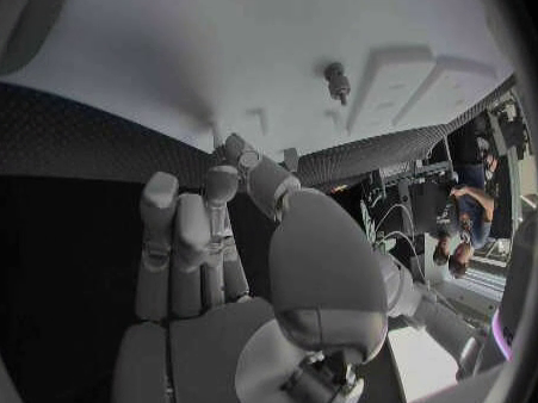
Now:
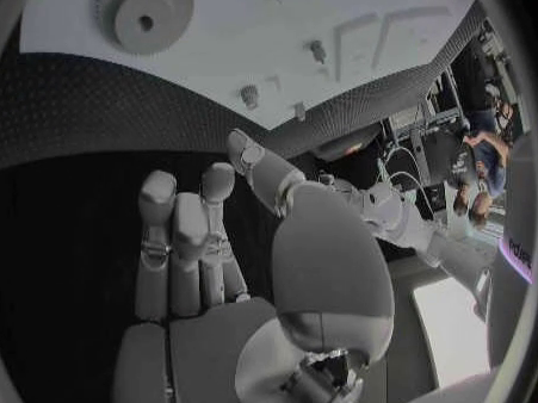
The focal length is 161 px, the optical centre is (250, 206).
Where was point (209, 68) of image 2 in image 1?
[141, 82]
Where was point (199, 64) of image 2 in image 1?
[121, 75]
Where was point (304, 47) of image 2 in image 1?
[318, 70]
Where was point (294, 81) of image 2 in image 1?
[289, 121]
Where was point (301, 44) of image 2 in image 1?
[315, 64]
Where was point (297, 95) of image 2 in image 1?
[289, 141]
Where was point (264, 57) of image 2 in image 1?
[244, 74]
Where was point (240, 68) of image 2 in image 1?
[199, 87]
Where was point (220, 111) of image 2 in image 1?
[177, 146]
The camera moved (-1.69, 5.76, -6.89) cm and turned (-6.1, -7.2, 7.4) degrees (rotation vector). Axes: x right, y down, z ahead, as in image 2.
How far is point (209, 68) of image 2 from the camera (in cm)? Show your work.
Same point in image 1: (141, 82)
Lens distortion: too large to triangulate
Depth by eye ≈ 13.6 cm
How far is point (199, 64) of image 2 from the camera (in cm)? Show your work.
Same point in image 1: (121, 75)
Lens distortion: too large to triangulate
Depth by eye ≈ 12.7 cm
